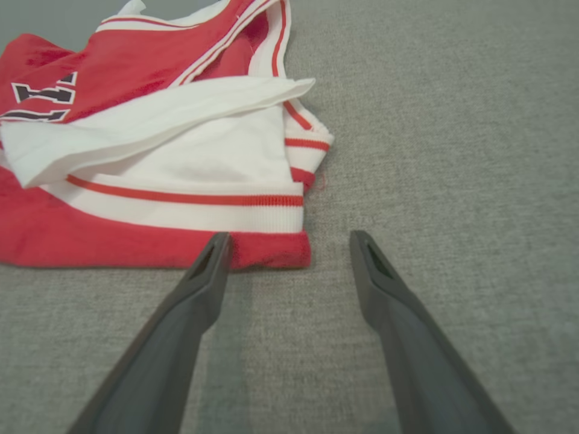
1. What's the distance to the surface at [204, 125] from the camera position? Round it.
12 cm
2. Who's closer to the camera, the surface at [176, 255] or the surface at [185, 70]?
the surface at [176, 255]
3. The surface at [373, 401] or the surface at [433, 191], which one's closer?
the surface at [373, 401]
